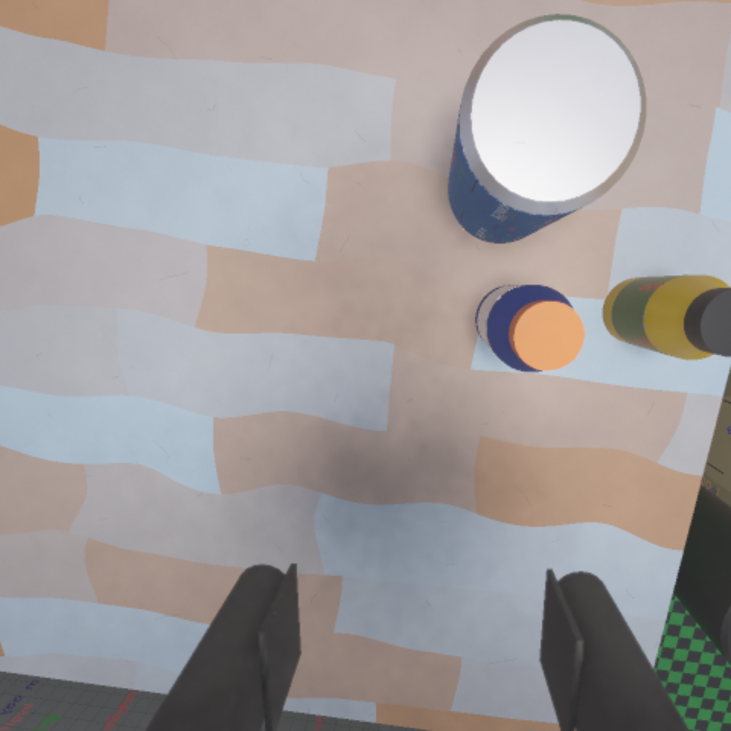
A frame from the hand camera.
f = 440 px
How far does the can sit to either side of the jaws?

4 cm right

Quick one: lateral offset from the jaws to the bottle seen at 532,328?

5 cm right

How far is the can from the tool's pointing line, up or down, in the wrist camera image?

12 cm up

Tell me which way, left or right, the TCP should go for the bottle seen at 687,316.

right

